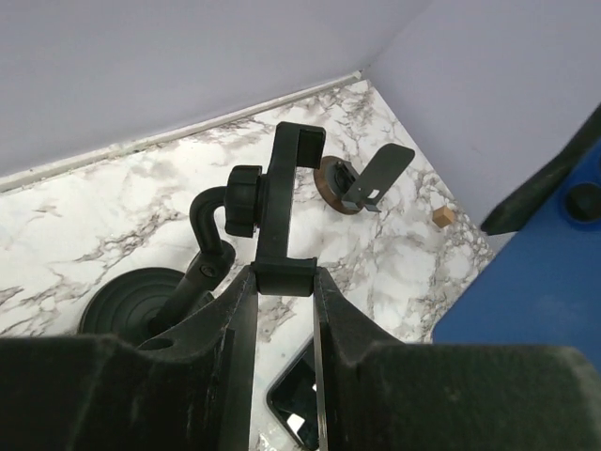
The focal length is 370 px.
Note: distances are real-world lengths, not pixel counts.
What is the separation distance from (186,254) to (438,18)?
61.0 centimetres

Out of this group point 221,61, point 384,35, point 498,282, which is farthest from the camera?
point 384,35

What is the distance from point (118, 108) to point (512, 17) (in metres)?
0.616

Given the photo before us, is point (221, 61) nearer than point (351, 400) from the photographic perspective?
No

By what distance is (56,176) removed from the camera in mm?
314

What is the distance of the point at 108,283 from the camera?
0.291 m

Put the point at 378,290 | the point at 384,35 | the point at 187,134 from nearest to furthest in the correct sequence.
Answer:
the point at 187,134 → the point at 378,290 → the point at 384,35

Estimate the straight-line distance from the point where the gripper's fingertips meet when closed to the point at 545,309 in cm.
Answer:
10.9

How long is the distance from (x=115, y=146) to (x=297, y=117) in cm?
26.7

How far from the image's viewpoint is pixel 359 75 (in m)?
0.720

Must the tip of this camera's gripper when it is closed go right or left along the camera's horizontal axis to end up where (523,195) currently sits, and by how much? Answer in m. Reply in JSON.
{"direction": "right", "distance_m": 0.092}

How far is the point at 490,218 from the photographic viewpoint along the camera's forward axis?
0.147 meters

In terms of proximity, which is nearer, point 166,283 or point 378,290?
point 166,283

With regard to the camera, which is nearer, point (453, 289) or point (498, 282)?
point (498, 282)

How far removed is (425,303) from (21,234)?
1.595 feet

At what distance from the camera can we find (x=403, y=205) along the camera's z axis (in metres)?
0.613

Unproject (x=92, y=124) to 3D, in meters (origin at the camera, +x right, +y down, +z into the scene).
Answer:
(-0.183, -0.092, 0.316)

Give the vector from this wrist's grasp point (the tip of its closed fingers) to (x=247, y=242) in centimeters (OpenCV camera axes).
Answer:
(-5.4, -0.5, 25.1)

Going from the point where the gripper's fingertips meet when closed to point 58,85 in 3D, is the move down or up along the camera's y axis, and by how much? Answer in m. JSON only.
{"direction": "up", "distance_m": 0.119}

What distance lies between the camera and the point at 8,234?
10.87 inches

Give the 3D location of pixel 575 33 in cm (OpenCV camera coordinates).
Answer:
(41.5, -29.9, 55.5)

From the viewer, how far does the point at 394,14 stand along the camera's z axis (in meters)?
0.582

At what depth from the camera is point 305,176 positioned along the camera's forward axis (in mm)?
502

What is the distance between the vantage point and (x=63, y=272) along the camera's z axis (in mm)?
287

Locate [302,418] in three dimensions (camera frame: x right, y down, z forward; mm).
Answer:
(0, 178, 346)

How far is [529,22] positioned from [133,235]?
0.662 meters

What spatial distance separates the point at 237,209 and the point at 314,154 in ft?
0.150
